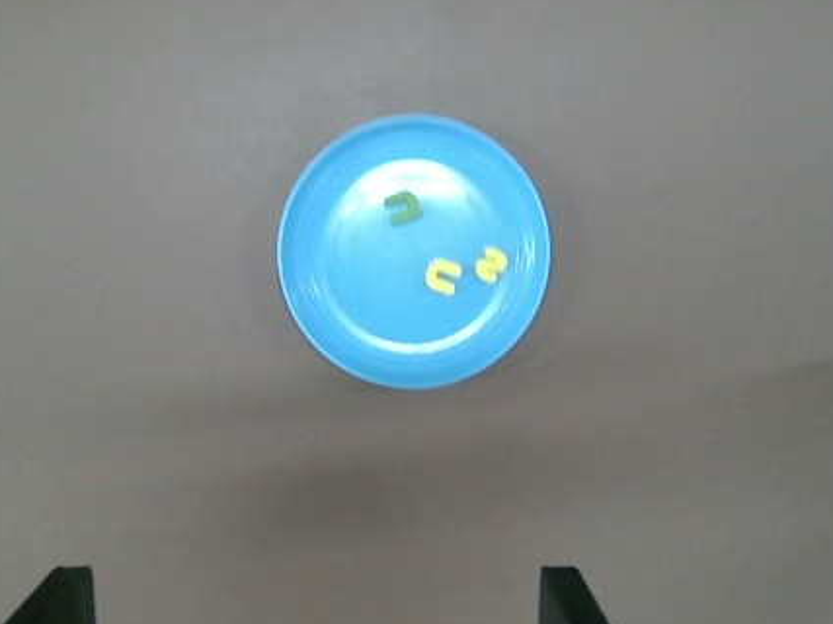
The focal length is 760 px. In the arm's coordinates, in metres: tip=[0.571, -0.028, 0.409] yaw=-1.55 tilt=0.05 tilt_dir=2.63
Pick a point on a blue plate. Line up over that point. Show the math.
Blue plate: at (357, 312)
Where the gripper would land: (366, 311)
Gap right in the image ~ -0.006 m
Gap up in the image ~ -0.001 m
Image right, in the arm's axes = (cos(yaw), sin(yaw)) = (cos(-1.55), sin(-1.55)) = (0.021, -1.000)
Image up, in the arm's axes = (-sin(yaw), cos(yaw)) = (1.000, 0.021)
Move = gap right * image right + gap up * image up = -0.006 * (0.021, -1.000) + (-0.001) * (1.000, 0.021) = (-0.001, 0.006) m
New position = tip + move = (0.571, -0.028) + (-0.001, 0.006) = (0.570, -0.022) m
Distance to move = sqrt((-0.001)**2 + 0.006**2) = 0.006 m
Lined up to begin with (within 0.02 m)? 0.006 < 0.02, so yes
